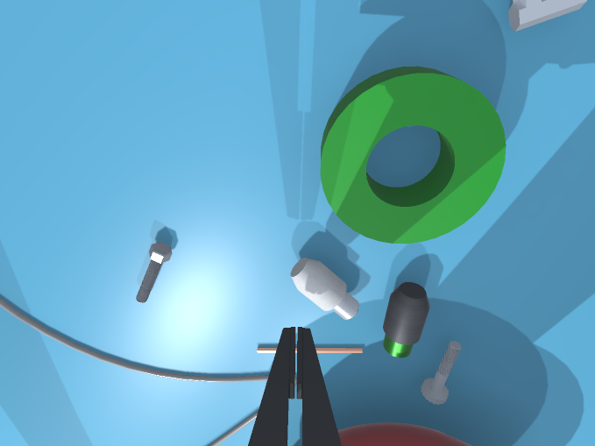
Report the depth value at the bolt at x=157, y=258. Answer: Maybe 6.9 inches.
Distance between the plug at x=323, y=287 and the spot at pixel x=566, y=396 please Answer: It comes to 6.7 inches.
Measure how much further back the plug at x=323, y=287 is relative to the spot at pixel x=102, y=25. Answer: Roughly 1.3 inches farther from the camera.
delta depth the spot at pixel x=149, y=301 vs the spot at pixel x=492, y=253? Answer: 1.2 inches farther.
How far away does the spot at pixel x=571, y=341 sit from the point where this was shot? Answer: Looks like 7.8 inches.
